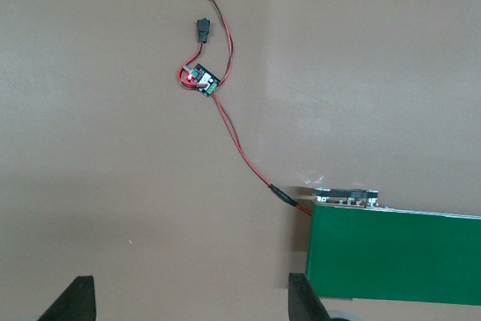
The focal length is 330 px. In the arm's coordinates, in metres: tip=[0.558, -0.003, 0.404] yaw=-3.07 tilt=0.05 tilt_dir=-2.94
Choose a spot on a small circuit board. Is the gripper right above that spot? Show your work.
Small circuit board: pixel (199, 74)
Spot straight below the gripper: (197, 174)
Offset right in the picture ≈ 0.006 m
Offset up in the picture ≈ 0.171 m
Picture right, in the arm's axes = (cos(yaw), sin(yaw)) = (cos(-3.07), sin(-3.07)) = (-0.997, -0.072)
Picture up, in the arm's axes = (-sin(yaw), cos(yaw)) = (0.072, -0.997)
Move = offset right * picture right + offset up * picture up = 0.006 * (-0.997, -0.072) + 0.171 * (0.072, -0.997) = (0.006, -0.171) m
New position = tip + move = (0.558, -0.003) + (0.006, -0.171) = (0.564, -0.174) m
Distance to move = sqrt(0.006^2 + (-0.171)^2) = 0.171 m
Lined up (within 0.02 m)? 0.171 >= 0.02, so no
